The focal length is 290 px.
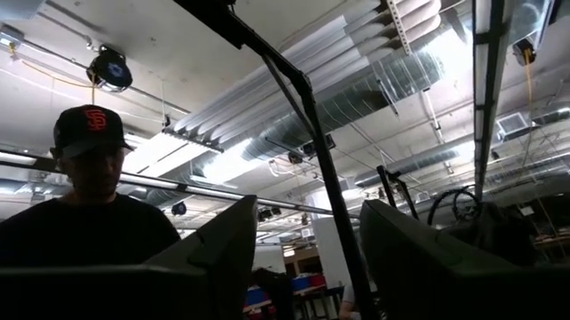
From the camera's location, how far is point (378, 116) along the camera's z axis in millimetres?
4101

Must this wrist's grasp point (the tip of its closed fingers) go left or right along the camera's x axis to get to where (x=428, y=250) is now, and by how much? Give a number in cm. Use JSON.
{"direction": "right", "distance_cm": 2.2}

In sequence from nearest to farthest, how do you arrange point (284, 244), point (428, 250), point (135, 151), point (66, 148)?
point (428, 250)
point (66, 148)
point (135, 151)
point (284, 244)

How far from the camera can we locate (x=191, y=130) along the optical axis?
2.792m

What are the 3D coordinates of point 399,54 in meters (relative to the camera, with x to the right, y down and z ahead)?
(0.986, -0.879, 2.448)

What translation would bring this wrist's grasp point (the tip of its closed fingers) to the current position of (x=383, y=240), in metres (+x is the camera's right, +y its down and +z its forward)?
(0.019, 0.006, -0.024)

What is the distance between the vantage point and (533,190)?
537.6 centimetres

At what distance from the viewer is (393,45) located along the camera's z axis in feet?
7.412

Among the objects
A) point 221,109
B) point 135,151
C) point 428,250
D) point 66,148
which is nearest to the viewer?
point 428,250

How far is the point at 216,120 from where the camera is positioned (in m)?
2.741

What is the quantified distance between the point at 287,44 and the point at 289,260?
15.265 ft

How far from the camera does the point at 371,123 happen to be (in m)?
4.222

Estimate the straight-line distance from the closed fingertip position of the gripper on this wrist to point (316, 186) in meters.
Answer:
5.765

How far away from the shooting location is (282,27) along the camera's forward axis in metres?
2.529

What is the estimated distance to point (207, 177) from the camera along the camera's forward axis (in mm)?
3795

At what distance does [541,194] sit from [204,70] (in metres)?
6.254

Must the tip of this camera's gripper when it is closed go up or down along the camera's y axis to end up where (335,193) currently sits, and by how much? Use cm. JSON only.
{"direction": "down", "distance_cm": 8.7}

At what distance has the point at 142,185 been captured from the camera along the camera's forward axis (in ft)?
9.435

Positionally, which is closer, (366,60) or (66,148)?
(66,148)

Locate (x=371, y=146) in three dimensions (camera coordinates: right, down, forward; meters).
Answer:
(1.497, -0.198, 4.902)

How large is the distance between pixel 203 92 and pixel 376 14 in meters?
1.920

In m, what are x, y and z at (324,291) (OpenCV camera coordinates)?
(0.751, 2.439, 5.262)

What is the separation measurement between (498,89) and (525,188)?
427.0 centimetres

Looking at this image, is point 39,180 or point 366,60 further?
point 39,180

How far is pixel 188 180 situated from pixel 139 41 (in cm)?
186.4

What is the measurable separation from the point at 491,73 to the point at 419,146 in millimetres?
3186

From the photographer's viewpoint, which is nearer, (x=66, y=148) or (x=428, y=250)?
(x=428, y=250)
